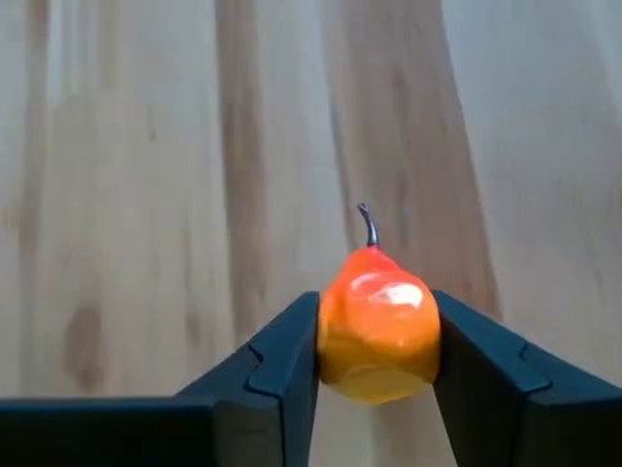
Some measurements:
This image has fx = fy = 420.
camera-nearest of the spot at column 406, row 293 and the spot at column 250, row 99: The spot at column 406, row 293
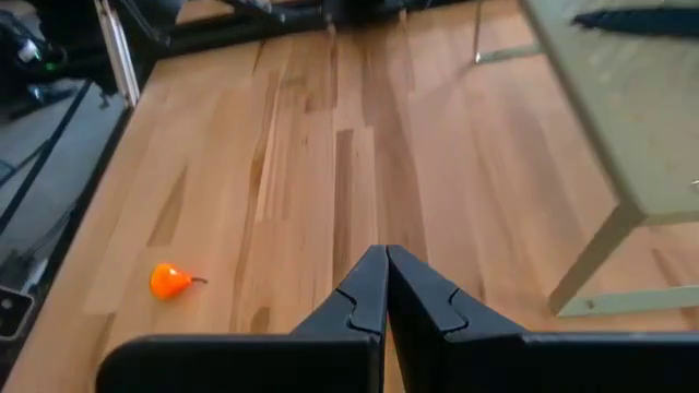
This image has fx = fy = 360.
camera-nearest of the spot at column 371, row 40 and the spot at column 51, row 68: The spot at column 371, row 40
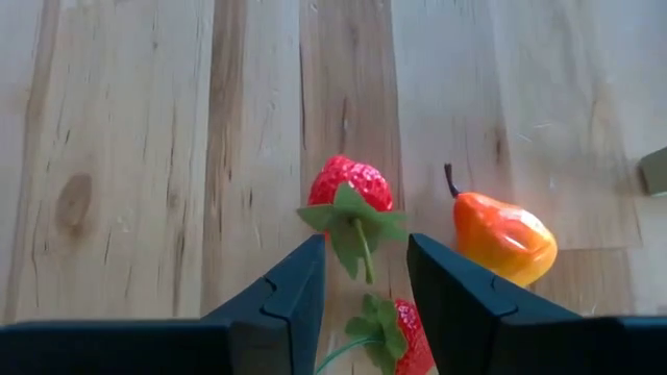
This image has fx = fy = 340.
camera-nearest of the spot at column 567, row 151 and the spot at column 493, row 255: The spot at column 493, row 255
